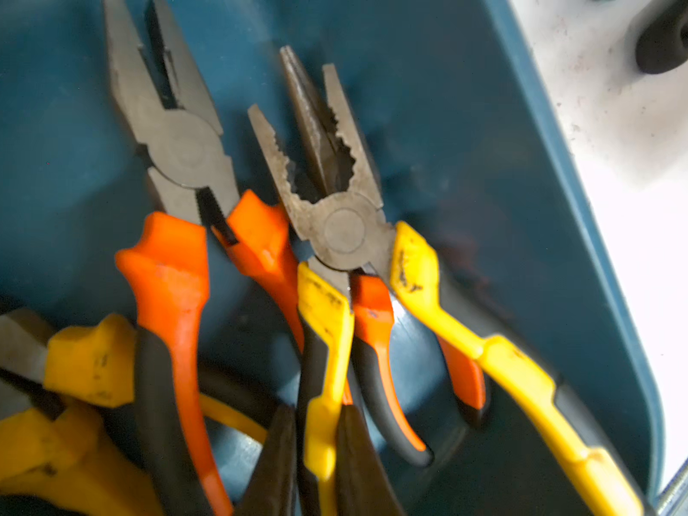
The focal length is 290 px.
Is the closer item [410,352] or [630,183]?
[410,352]

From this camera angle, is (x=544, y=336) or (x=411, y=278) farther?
(x=544, y=336)

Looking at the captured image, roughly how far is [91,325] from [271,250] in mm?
63

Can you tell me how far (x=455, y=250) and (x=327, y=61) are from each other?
7.8cm

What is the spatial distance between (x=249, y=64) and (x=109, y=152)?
53mm

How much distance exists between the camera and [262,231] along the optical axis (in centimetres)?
8.5

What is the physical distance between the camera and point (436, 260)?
0.275ft

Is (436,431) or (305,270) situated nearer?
(305,270)

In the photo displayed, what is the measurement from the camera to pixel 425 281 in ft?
0.27

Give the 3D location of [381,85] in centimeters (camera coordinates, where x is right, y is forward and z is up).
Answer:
(1.1, 9.0, 5.0)

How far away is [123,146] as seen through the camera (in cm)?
8.3

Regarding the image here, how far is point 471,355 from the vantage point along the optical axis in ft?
0.27

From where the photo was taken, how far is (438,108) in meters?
0.08

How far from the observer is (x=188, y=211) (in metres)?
0.08

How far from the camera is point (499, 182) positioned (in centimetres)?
8.8

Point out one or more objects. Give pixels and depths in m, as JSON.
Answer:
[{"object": "storage box", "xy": [532, 178], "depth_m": 0.082}, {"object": "yellow-handled pliers", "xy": [347, 232], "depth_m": 0.087}]

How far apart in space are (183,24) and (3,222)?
78mm

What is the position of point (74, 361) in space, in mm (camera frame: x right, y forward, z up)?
(-74, 72, -26)
